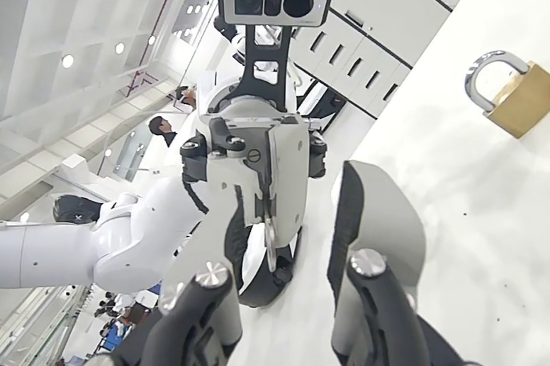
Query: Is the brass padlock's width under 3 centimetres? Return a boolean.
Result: false
